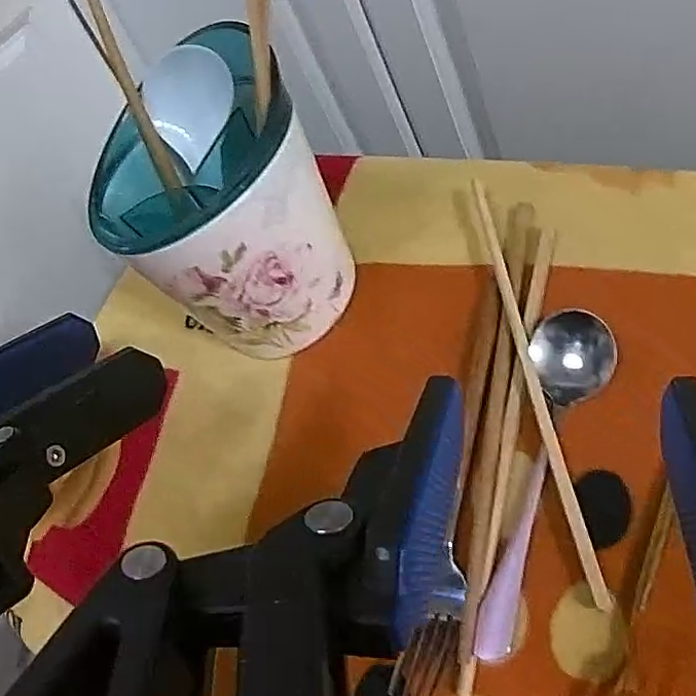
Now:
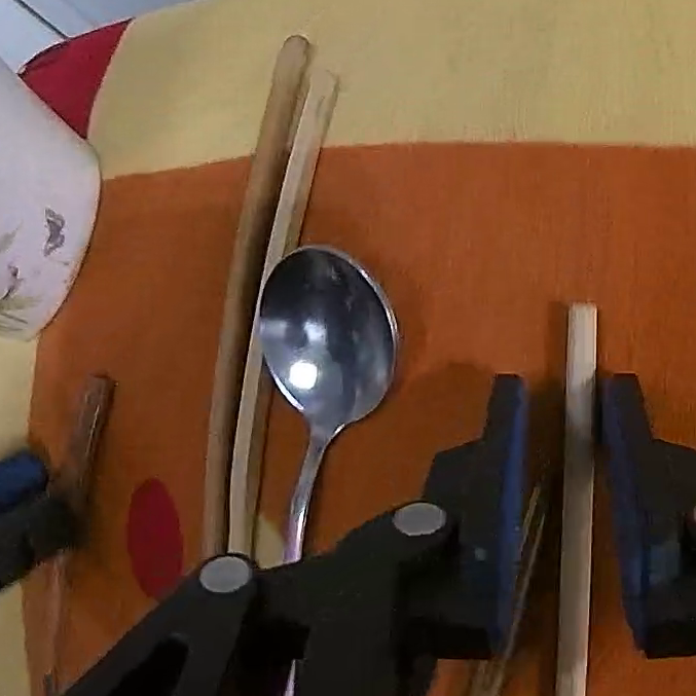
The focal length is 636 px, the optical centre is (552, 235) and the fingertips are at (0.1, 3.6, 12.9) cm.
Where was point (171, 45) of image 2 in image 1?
[415, 187]
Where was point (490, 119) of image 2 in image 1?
[647, 262]
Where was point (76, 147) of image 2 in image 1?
[343, 237]
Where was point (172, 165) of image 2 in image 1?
[422, 262]
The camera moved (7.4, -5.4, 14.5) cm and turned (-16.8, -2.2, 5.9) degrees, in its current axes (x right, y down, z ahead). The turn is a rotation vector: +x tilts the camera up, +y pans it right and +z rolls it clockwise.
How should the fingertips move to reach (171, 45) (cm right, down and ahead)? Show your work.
Match in image 1: (415, 187)
Lens distortion: too large to triangulate
Depth by eye ≈ 22.1 cm
Right of the camera ≈ -15.9 cm
Down from the camera ≈ -7.9 cm
From the fingertips = (right, down, depth) - fingertips = (-15.9, -7.9, 22.1) - (0.1, 3.6, 12.9) = (-16.0, -11.5, 9.2) cm
Between the fingers? no
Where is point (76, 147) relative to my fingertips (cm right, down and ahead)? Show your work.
Match in image 1: (343, 237)
Lens distortion: too large to triangulate
Depth by eye ≈ 19.7 cm
Right of the camera ≈ -18.8 cm
Down from the camera ≈ -3.5 cm
From the fingertips = (right, down, depth) - fingertips = (-18.8, -3.5, 19.7) - (0.1, 3.6, 12.9) = (-18.9, -7.1, 6.8) cm
Between the fingers? no
